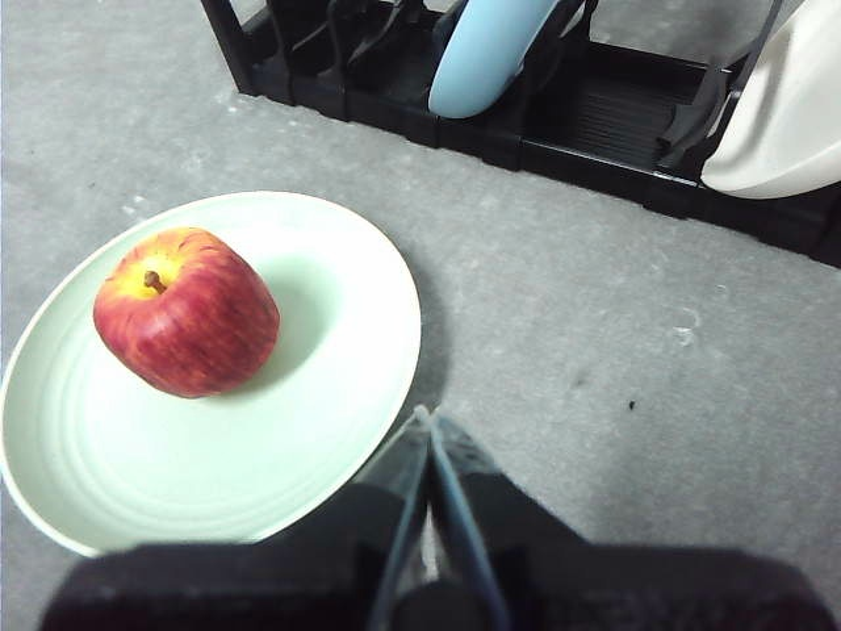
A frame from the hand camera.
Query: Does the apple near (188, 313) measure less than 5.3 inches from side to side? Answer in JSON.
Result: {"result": true}
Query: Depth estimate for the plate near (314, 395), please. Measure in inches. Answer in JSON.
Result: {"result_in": 11.0}
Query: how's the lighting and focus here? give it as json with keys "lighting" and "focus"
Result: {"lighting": "bright, with the pale areas a bit washed out", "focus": "scene fairly clear, gripper in the foreground blurry"}
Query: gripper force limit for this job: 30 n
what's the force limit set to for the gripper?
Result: 30 n
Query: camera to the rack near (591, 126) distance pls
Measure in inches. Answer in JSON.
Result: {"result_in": 14.3}
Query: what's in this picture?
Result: a red and yellow apple sits on a pale green plate, with a black rack behind it and a gripper at the bottom edge.
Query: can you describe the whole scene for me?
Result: a pale green plate with a red and yellow apple on it rests on a grey surface. behind it is a black rack holding a light blue item and a white item, both partly cut off by the frame. the dark gripper pokes in from the bottom, with its fingertips close together near the plate's edge.
